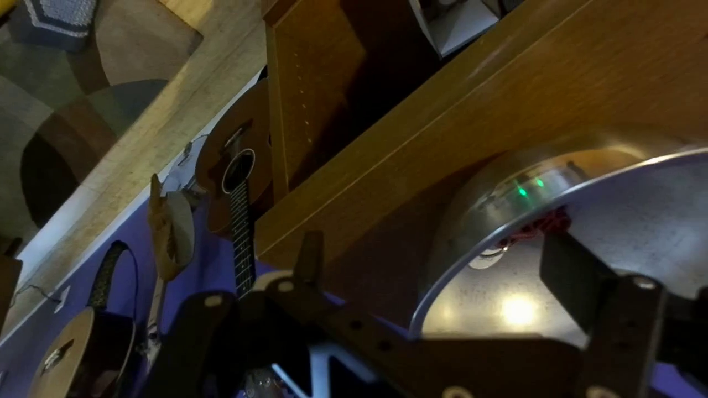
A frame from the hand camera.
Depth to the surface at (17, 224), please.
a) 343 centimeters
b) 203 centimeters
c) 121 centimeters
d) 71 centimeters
b
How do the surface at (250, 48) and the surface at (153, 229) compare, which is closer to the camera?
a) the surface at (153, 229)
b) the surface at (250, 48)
a
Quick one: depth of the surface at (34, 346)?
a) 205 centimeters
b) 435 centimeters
a
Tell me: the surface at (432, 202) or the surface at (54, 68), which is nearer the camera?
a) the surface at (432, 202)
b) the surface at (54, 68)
a
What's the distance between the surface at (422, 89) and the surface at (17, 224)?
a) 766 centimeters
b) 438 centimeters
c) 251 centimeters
c
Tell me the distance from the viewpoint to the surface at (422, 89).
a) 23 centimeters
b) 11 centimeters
a
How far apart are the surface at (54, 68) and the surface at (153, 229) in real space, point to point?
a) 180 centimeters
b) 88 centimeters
b
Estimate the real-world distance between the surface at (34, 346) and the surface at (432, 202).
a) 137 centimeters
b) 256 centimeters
b
